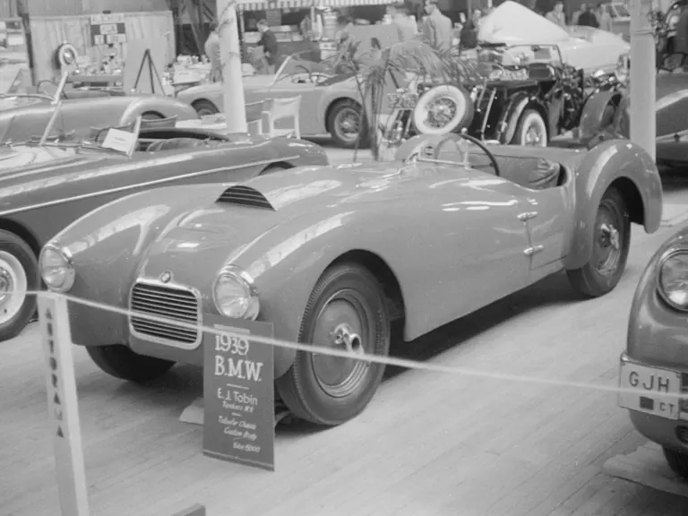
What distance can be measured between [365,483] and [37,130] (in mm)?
6745

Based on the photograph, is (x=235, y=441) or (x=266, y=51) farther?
(x=266, y=51)

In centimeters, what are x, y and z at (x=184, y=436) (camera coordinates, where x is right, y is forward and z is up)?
(-66, 388, -74)

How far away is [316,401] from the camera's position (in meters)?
3.74

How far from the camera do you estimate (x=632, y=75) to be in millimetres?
7805

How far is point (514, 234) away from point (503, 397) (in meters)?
0.94

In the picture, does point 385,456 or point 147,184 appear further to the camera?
point 147,184

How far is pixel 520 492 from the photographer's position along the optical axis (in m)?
3.24

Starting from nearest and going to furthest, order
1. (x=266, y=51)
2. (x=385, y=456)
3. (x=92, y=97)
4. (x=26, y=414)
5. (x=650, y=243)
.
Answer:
(x=385, y=456) < (x=26, y=414) < (x=650, y=243) < (x=92, y=97) < (x=266, y=51)

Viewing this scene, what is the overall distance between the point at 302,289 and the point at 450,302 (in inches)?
38.8

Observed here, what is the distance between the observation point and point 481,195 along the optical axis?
4625mm

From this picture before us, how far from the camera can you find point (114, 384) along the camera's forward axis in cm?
458

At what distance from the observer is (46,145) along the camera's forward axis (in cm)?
655

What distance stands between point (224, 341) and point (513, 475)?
117 cm

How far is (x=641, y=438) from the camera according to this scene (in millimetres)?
3590

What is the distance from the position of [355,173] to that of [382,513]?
202cm

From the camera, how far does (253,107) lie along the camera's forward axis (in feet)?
37.8

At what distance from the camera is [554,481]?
330cm

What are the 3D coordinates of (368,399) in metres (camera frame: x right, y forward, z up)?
(0.11, 4.03, -0.61)

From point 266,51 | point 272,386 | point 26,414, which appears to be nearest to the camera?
point 272,386

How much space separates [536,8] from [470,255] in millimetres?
18894

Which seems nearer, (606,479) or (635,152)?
(606,479)

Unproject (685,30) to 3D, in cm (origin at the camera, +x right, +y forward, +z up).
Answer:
(357, 979, 238)
